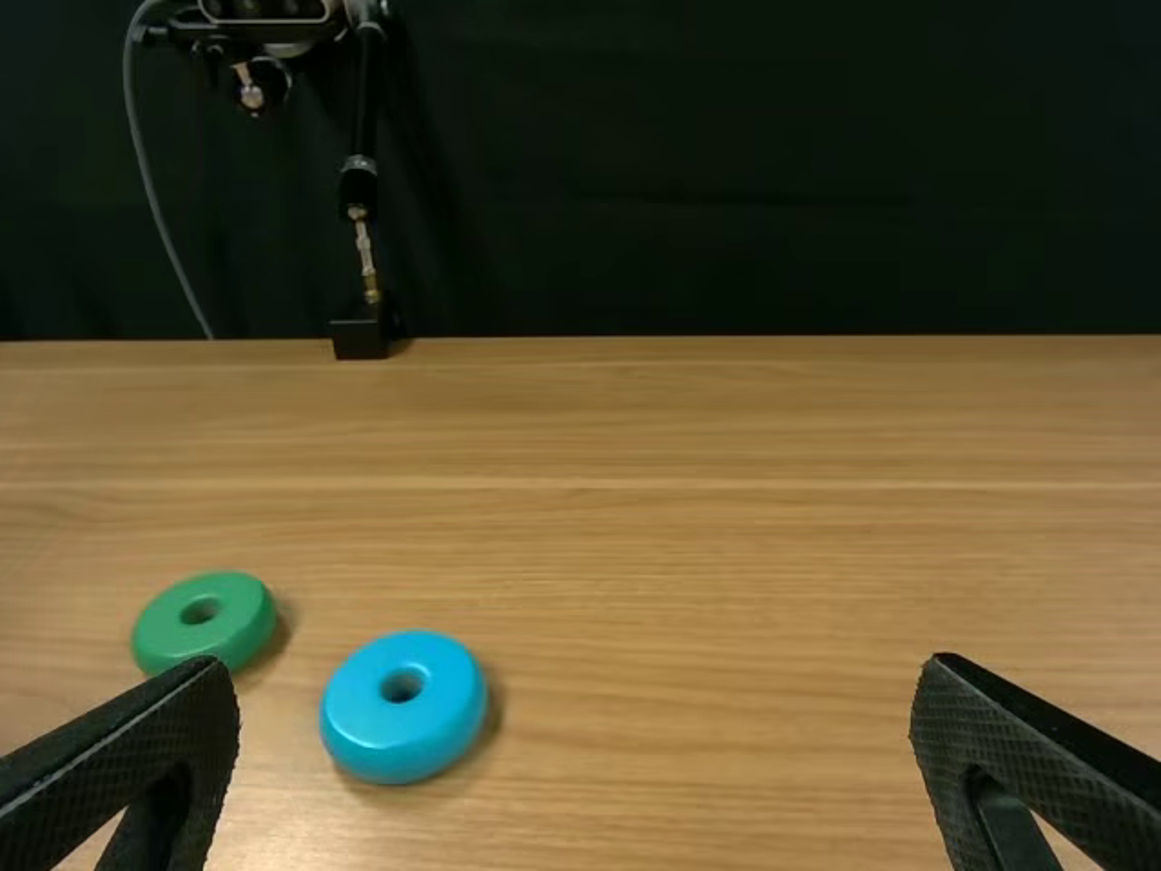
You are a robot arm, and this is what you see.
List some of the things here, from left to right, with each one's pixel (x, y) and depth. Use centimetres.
green ring: [227, 616], 30.6 cm
blue ring: [405, 706], 26.0 cm

